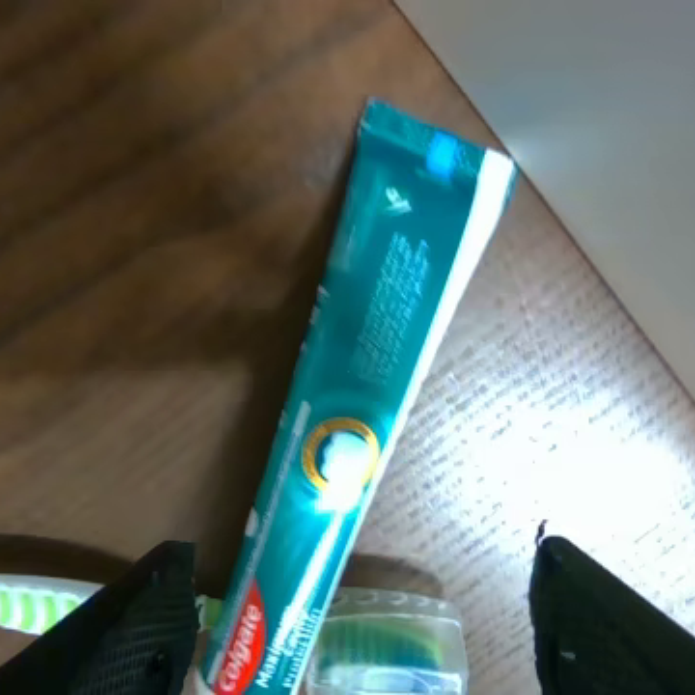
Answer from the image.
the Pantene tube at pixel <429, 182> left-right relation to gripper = right
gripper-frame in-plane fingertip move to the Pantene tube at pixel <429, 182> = right 17 mm and up 47 mm
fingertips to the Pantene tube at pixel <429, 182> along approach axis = 58 mm
